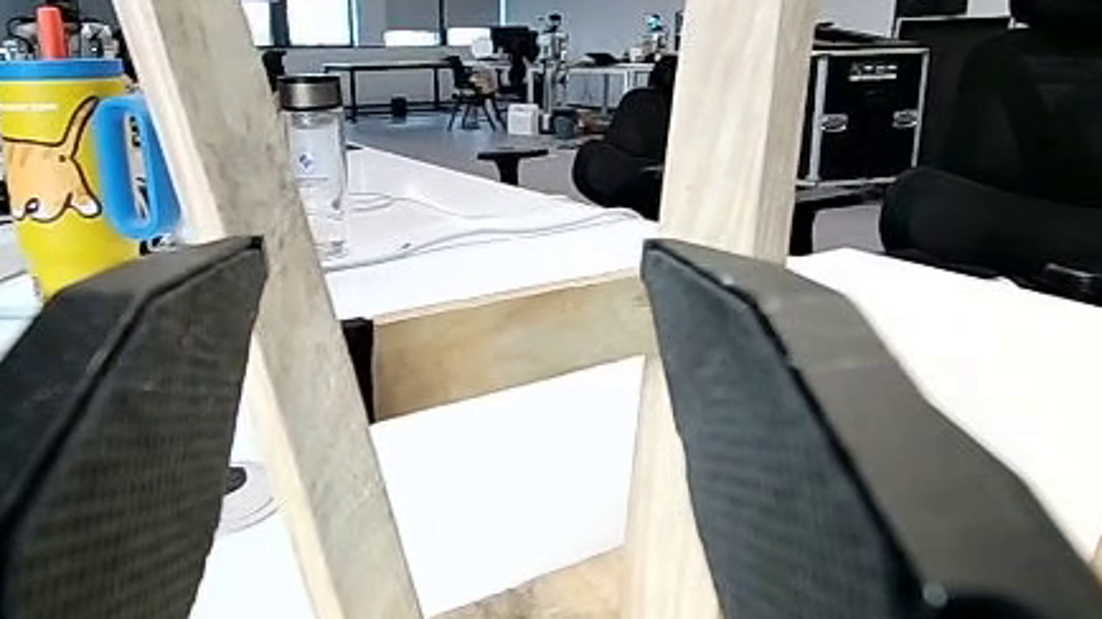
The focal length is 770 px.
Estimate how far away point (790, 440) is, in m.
0.063
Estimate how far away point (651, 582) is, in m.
0.231
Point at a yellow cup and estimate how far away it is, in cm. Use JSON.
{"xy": [49, 100], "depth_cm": 51.5}
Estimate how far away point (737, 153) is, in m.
0.223
